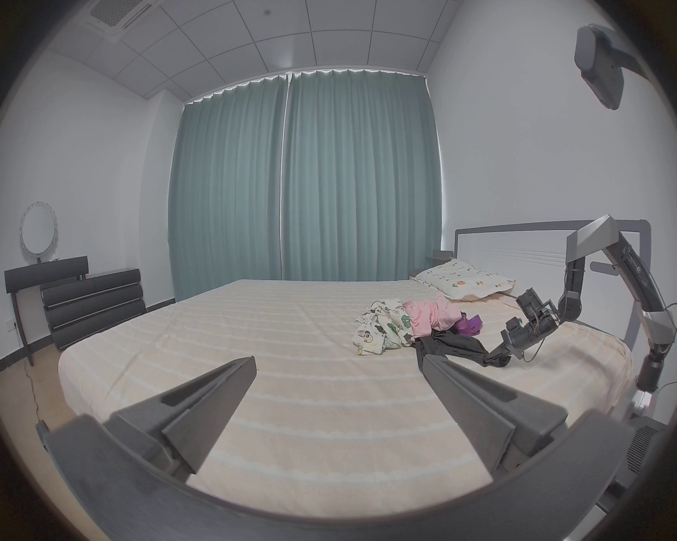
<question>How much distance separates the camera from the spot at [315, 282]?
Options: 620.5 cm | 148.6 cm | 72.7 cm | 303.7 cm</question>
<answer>148.6 cm</answer>
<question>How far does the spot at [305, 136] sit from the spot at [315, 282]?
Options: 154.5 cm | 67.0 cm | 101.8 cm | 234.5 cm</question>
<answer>154.5 cm</answer>
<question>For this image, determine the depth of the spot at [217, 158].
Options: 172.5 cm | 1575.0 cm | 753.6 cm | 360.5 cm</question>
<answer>172.5 cm</answer>
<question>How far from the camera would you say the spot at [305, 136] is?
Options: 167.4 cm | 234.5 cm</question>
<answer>167.4 cm</answer>
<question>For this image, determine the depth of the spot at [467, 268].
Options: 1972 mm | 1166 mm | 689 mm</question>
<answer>1166 mm</answer>
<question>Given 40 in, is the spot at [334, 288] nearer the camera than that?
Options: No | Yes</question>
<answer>No</answer>
